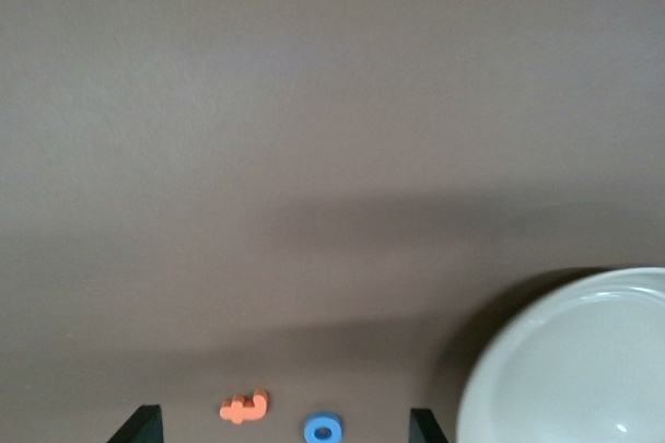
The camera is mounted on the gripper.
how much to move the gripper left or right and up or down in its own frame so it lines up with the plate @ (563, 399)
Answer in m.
0.173 right, 0.042 down

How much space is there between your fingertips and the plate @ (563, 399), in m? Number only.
0.207

